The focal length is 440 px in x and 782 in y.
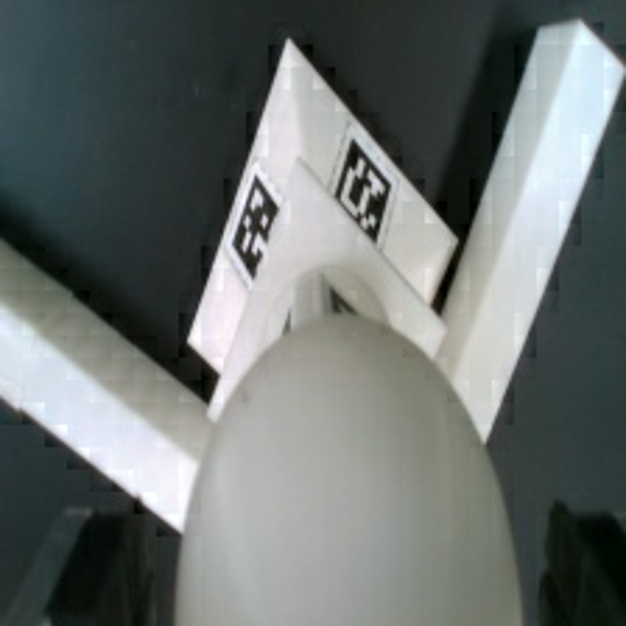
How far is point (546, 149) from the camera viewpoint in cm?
16.1

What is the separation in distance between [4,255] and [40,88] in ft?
0.141

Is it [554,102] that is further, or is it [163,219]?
[163,219]

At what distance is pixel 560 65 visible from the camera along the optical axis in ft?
0.530

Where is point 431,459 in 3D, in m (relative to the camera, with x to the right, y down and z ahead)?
(0.018, 0.013, 0.068)

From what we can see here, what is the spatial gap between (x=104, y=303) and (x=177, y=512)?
64mm

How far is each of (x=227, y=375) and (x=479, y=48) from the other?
0.424ft

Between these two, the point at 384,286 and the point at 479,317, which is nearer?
the point at 384,286

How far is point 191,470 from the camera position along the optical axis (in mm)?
182

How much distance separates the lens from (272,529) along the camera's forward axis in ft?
0.216

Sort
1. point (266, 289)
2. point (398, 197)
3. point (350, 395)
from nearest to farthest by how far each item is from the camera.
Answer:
point (350, 395)
point (266, 289)
point (398, 197)

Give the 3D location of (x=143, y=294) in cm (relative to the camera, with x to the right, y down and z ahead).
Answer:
(-7.8, -0.3, 20.0)

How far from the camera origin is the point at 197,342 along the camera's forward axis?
0.636ft

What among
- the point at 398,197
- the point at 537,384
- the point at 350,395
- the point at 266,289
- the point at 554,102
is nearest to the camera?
the point at 350,395

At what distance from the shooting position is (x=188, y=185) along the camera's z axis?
192 mm

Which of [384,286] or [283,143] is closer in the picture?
[384,286]

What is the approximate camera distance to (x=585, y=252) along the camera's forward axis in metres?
0.201

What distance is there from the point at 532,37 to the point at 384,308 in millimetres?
107

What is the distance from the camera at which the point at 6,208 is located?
0.192 meters

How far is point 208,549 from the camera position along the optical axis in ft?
0.231

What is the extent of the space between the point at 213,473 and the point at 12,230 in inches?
6.72

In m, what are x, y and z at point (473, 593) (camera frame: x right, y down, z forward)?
(0.023, 0.023, 0.064)
